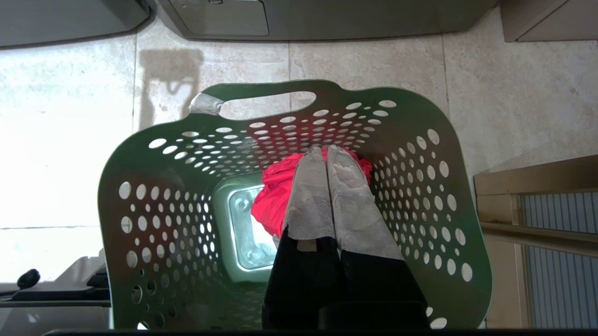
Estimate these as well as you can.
20 centimetres — is point x=163, y=142 closer than that to the camera?
no
Of point x=129, y=18 and point x=413, y=106, which has the smaller depth?
point x=413, y=106
Estimate the real-world distance between point x=509, y=190 and point x=413, y=106. Give it in cm.
around 30.2 centimetres
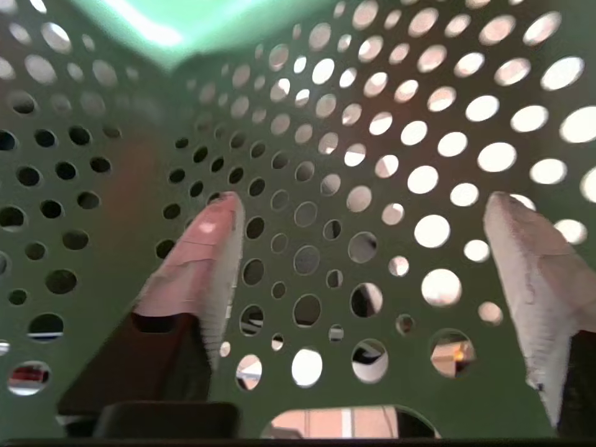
13 centimetres — is point x=284, y=215 closer than that to the camera?
no
Estimate the real-world distance between point x=346, y=167 and point x=407, y=209. Give it in cm.
around 5.2 centimetres
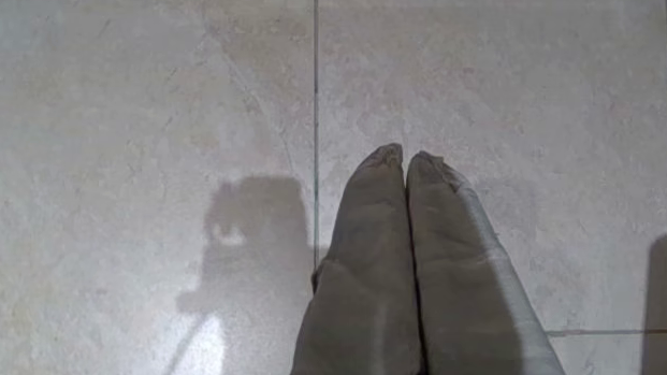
30 centimetres — is point x=227, y=116 closer than that to the camera?
no
Estimate the real-world distance between point x=103, y=157 and point x=216, y=134. Give it in cm.
around 10.5 centimetres
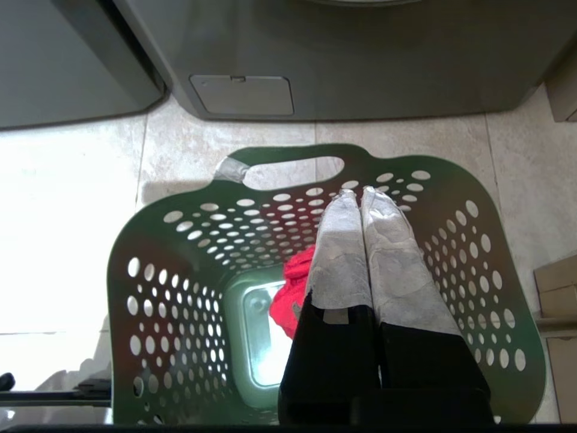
100 centimetres — is point x=506, y=94 closer than that to the camera?
yes
Estimate the real-world distance between point x=195, y=177 and point x=252, y=216. Give it in cm.
around 31.9 centimetres
